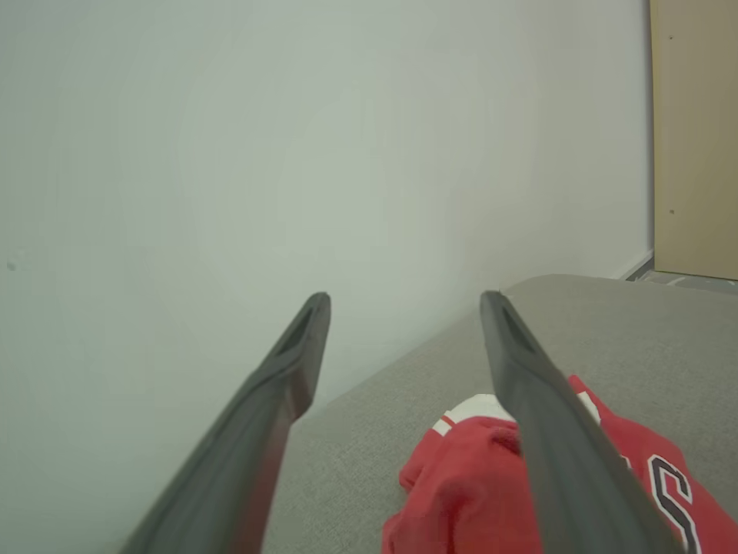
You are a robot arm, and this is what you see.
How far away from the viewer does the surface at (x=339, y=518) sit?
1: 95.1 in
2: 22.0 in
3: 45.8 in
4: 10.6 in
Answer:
4
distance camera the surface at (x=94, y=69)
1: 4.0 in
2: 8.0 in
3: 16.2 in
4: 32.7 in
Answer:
3
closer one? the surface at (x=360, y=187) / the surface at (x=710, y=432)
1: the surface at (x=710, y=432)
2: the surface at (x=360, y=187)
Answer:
1
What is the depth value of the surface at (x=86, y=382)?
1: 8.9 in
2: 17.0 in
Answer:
2
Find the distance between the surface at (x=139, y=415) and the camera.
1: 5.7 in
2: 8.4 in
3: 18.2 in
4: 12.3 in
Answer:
3
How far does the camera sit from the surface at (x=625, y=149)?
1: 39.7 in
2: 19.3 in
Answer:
1
